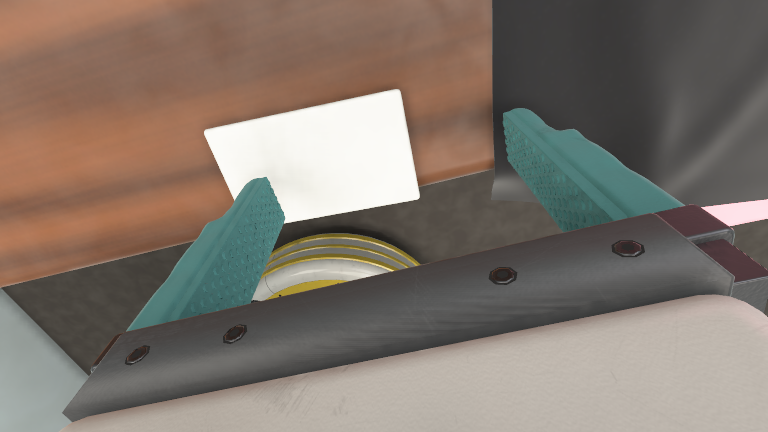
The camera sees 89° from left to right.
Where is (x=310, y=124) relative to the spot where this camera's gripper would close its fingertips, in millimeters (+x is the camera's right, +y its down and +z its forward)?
(-37, -23, 8)

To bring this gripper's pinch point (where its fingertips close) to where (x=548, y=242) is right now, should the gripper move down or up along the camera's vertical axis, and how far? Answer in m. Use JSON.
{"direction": "down", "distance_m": 0.027}

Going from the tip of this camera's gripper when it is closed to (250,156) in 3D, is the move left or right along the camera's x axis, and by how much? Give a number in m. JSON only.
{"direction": "left", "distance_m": 0.070}

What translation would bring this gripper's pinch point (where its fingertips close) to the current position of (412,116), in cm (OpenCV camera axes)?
(1.3, -2.7, 0.9)

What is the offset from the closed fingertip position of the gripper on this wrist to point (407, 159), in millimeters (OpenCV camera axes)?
(11, -7, 17)

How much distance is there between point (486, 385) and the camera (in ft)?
0.165

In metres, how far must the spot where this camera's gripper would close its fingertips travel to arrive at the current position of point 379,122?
0.025

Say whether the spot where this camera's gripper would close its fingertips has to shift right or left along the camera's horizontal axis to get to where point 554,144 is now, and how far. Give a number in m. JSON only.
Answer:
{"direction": "right", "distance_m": 0.055}

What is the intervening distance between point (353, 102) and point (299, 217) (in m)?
0.071

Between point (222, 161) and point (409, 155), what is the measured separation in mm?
96

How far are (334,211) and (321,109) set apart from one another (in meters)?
0.056

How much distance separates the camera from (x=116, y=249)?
0.777ft

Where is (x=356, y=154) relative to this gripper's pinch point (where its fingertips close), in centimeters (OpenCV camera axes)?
(-1.5, -0.9, 1.6)

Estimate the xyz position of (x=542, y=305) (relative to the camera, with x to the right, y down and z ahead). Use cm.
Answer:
(2.4, 1.4, 6.0)

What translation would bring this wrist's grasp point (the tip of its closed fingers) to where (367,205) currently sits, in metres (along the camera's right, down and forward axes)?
(-0.010, 0.016, 0.031)

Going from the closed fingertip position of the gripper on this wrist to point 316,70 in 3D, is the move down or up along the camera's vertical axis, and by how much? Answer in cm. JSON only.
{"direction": "up", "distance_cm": 4.6}

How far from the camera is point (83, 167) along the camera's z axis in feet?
0.687

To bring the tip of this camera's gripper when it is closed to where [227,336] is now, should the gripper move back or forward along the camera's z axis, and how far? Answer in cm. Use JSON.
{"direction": "back", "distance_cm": 11.1}

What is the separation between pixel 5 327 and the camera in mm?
1214

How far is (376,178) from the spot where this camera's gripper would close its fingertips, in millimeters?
23
